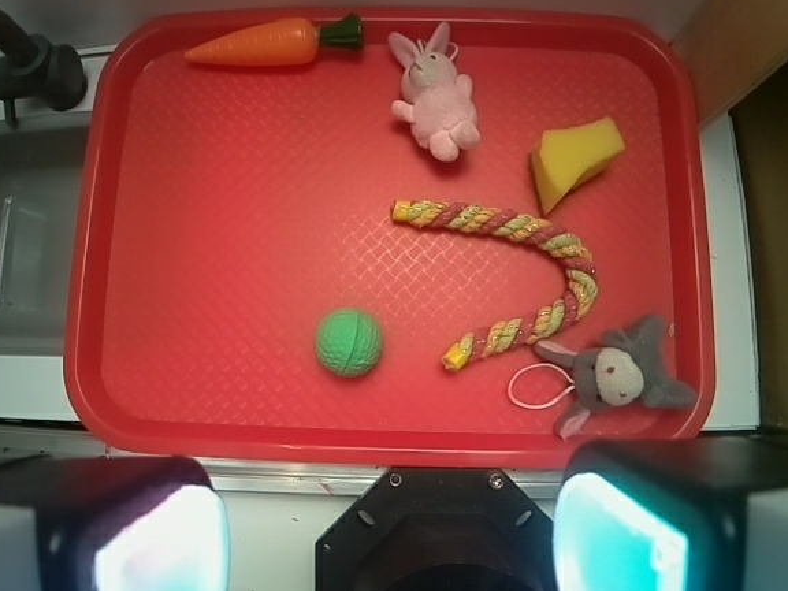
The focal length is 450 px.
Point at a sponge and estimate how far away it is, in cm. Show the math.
Location: (571, 156)
Edge pixels: (536, 181), (612, 120)
Size in pixels = √((612 - 536)² + (181 - 120)²) = 97 px
Actual size ≈ 6.1 cm
Depth = focal length × actual size / size in pixels = 450 × 6.1 / 97 = 28.3 cm
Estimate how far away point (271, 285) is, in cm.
29.6
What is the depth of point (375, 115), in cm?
30.7
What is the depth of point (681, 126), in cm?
28.4
